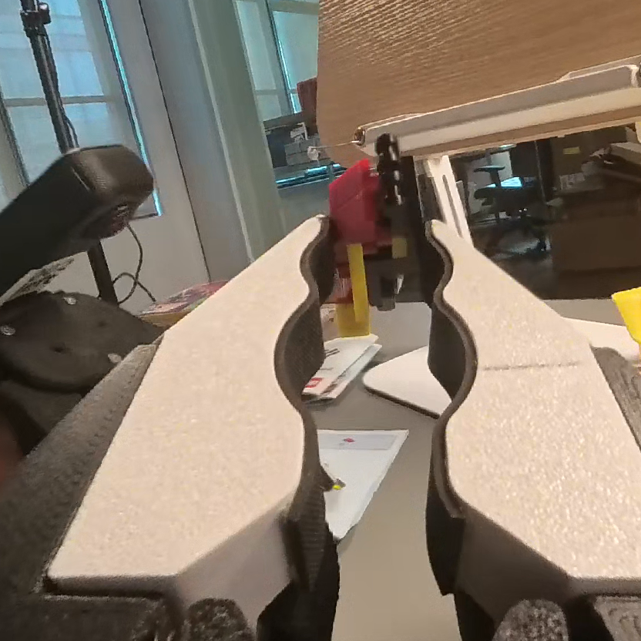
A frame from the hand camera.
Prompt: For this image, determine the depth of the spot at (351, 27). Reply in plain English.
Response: The distance between the camera and the spot at (351, 27) comes out to 0.430 m.

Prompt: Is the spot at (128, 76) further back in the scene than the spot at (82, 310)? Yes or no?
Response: Yes

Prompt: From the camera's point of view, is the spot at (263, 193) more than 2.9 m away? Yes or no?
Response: Yes

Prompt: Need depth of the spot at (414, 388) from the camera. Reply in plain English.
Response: The distance between the camera and the spot at (414, 388) comes out to 0.400 m.

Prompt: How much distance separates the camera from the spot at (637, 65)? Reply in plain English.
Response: The depth of the spot at (637, 65) is 0.250 m.

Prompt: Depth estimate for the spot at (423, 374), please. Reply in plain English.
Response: Along the camera's viewing axis, the spot at (423, 374) is 0.419 m out.

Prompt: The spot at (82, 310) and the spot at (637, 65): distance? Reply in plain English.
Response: distance from the spot at (82, 310) to the spot at (637, 65) is roughly 0.272 m

